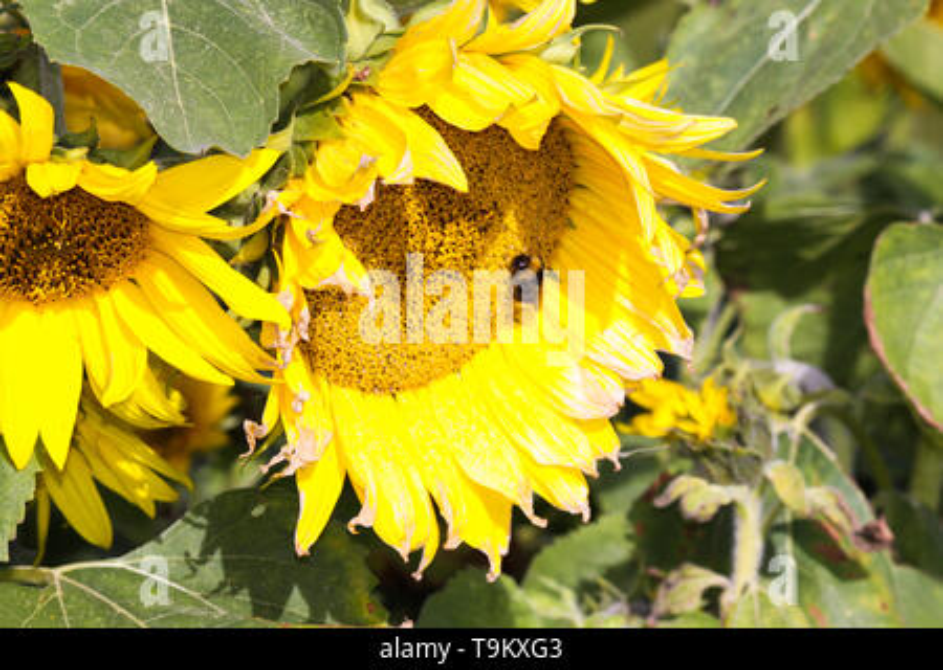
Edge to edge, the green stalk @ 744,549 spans 1.2 cm.
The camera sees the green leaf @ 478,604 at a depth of 92.8 cm.
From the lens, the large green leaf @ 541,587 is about 97.2 cm away.
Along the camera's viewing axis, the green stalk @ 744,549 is 91.4 cm out.
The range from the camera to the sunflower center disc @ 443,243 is 80.2 cm.
